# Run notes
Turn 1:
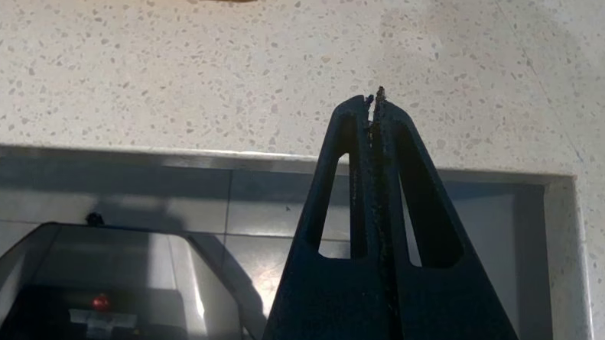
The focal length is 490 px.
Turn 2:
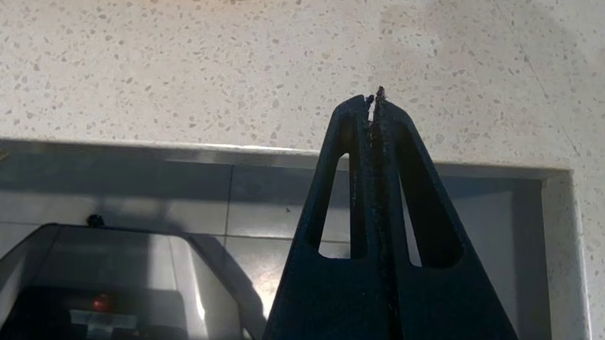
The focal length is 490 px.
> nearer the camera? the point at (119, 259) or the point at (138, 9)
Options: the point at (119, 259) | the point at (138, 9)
the point at (138, 9)
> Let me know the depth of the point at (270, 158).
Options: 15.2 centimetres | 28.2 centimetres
28.2 centimetres
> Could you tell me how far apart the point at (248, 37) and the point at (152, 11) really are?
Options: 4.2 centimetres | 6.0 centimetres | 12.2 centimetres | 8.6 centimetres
6.0 centimetres
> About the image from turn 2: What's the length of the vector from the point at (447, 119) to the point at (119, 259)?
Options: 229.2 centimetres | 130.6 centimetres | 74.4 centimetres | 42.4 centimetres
74.4 centimetres
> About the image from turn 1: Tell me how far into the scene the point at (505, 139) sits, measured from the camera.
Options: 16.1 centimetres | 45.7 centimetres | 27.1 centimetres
27.1 centimetres
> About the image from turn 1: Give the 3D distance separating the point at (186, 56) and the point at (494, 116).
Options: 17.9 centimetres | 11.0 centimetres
17.9 centimetres
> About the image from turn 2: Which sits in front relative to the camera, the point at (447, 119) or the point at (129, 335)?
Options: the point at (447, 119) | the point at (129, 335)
the point at (447, 119)
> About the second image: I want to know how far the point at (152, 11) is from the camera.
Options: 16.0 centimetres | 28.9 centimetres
28.9 centimetres
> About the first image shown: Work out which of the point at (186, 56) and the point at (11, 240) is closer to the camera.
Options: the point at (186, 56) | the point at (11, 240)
the point at (186, 56)
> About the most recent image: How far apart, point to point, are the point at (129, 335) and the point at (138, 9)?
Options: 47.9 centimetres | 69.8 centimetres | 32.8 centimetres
69.8 centimetres
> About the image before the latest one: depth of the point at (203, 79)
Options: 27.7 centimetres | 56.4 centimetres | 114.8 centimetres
27.7 centimetres
